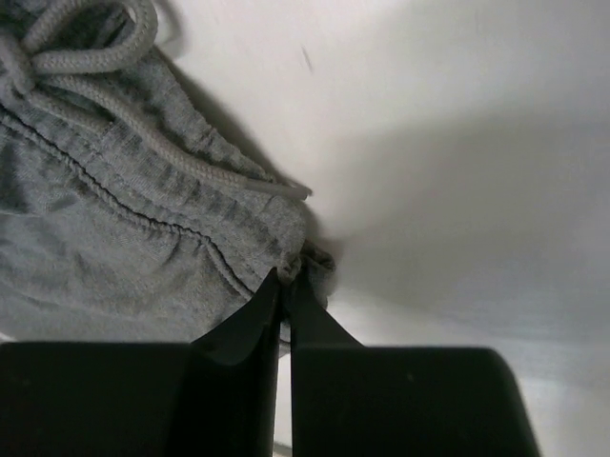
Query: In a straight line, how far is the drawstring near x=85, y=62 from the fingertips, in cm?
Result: about 9.8cm
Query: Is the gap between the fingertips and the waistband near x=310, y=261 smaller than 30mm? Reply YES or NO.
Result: YES
